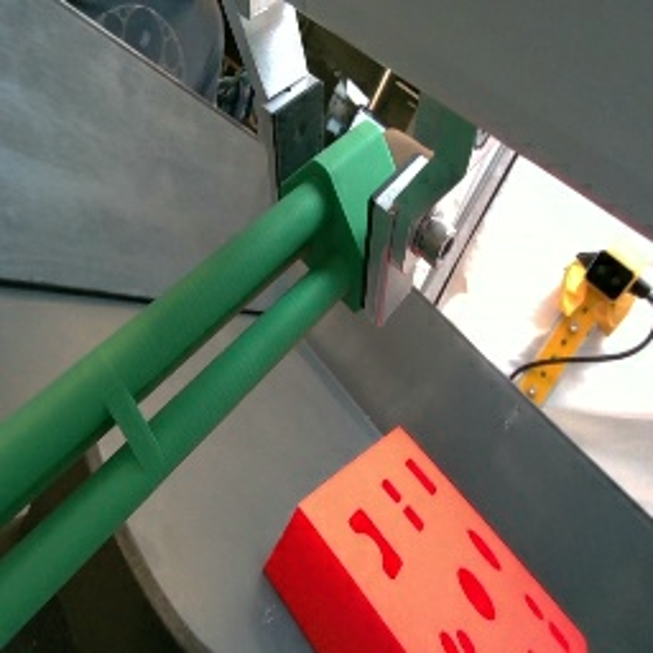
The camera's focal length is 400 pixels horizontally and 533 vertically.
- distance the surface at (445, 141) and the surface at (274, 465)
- 296 mm
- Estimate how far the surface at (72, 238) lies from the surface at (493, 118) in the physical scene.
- 377 mm
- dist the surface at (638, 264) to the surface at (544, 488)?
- 229 mm
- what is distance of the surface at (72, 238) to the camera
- 349 mm
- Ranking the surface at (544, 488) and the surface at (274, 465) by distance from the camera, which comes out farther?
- the surface at (544, 488)
